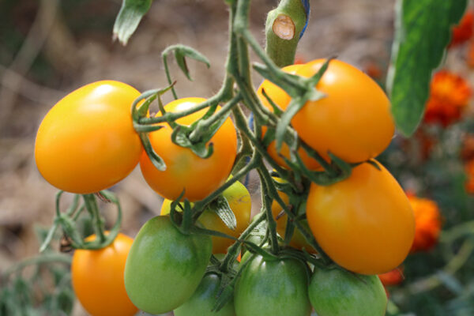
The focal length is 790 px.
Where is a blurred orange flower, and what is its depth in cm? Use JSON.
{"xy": [425, 223], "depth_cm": 69.1}
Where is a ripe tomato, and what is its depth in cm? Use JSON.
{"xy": [89, 138], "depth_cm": 33.1}
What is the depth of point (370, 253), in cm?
31.7
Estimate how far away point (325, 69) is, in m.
0.302
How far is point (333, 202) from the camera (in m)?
0.315
